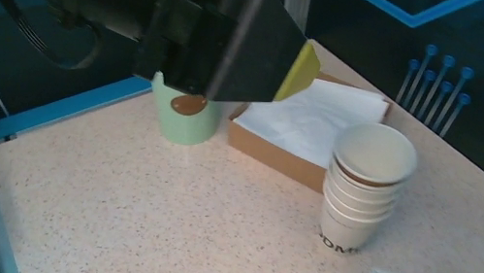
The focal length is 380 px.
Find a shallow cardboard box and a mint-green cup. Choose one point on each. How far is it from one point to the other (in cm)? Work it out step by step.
Shallow cardboard box: pixel (296, 168), depth ~ 59.1 cm
Mint-green cup: pixel (183, 129), depth ~ 62.3 cm
Gap in the image plane ~ 19.1 cm
Depth gap = 62.3 - 59.1 = 3.2 cm
Total distance = sqrt(gap in the image plane**2 + depth gap**2) = sqrt(19.1**2 + 3.2**2) = 19.4 cm
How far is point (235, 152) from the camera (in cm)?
64.4
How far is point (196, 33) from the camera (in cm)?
17.6
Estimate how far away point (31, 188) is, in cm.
57.8
